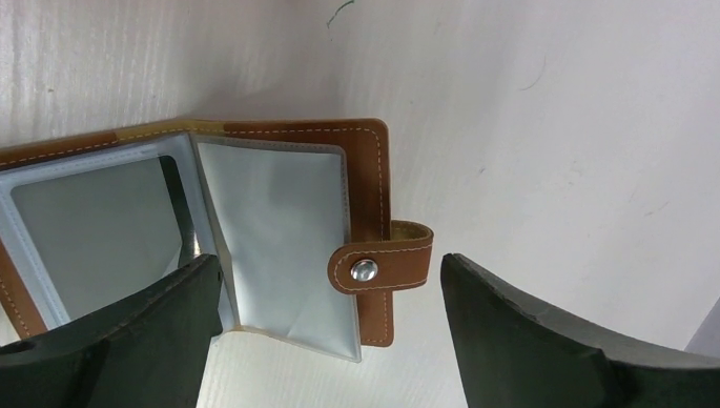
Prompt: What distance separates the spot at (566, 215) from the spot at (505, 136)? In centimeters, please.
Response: about 7.4 cm

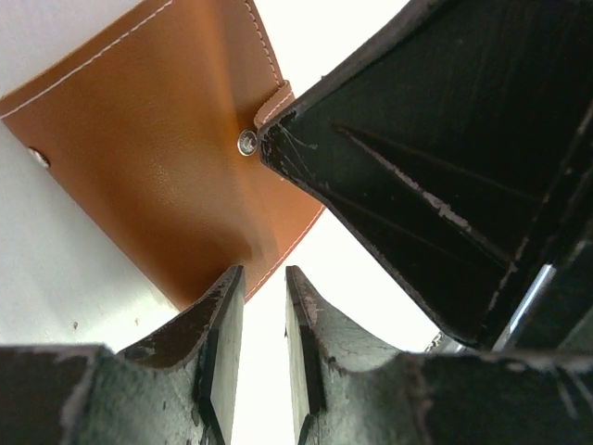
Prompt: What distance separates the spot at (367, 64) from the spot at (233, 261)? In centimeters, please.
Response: about 8.9 cm

